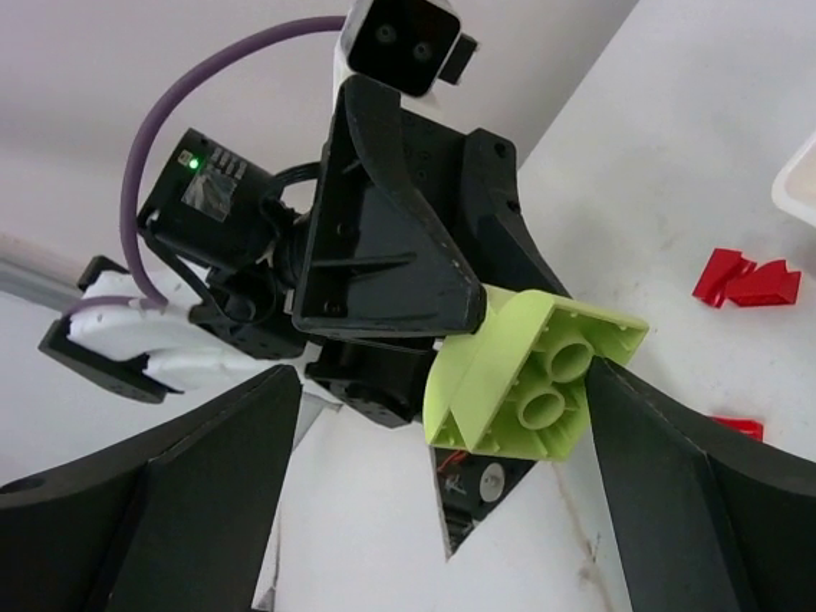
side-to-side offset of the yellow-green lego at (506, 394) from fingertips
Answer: right: 16 millimeters
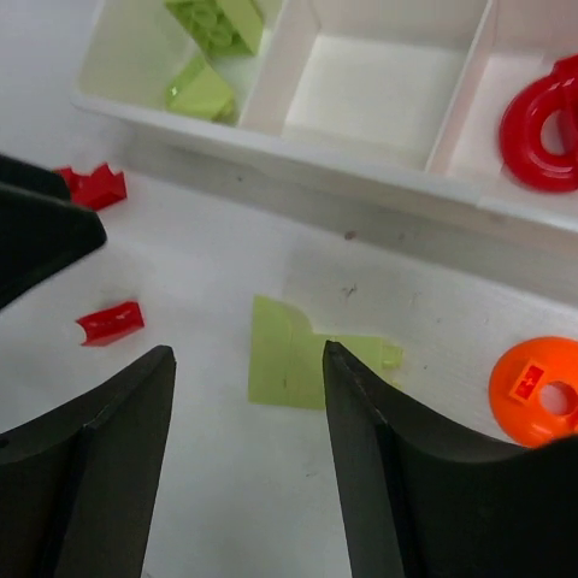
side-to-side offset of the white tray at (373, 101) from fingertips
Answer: right: 59 millimeters
